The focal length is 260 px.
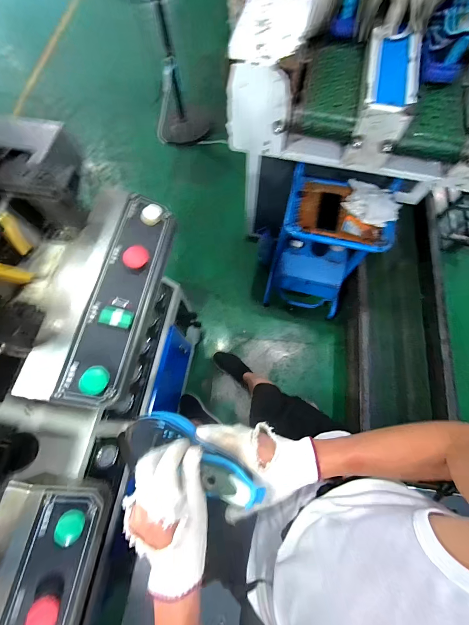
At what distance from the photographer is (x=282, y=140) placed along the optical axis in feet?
2.23

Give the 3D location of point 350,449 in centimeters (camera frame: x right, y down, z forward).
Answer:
(17.5, 20.6, 39.5)

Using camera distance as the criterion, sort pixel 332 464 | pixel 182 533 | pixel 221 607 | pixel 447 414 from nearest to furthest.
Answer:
1. pixel 182 533
2. pixel 332 464
3. pixel 221 607
4. pixel 447 414

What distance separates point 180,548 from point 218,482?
77mm

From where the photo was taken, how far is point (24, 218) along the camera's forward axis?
1.503 ft

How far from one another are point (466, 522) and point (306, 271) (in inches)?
47.67

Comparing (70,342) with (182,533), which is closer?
(182,533)

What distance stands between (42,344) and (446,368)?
4.707 ft

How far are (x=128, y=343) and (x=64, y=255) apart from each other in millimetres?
205

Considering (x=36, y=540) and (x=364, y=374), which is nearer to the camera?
(x=36, y=540)

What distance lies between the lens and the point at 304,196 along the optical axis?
926 millimetres

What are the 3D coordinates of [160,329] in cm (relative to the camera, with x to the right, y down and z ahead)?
(-22.5, 5.1, 79.8)

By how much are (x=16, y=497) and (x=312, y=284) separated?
1.29 meters

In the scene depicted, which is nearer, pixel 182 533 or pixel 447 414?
pixel 182 533

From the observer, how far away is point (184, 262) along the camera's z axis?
4.959 feet

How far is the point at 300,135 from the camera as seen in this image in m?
0.69

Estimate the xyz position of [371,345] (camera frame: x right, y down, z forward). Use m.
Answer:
(0.617, 0.147, 1.178)

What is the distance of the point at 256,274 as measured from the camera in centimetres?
144.3

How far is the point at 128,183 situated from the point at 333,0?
4.955 ft

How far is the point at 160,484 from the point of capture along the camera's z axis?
302mm

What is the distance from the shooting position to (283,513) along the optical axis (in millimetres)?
441

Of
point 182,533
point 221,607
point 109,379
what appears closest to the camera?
point 182,533

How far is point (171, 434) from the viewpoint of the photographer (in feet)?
1.33
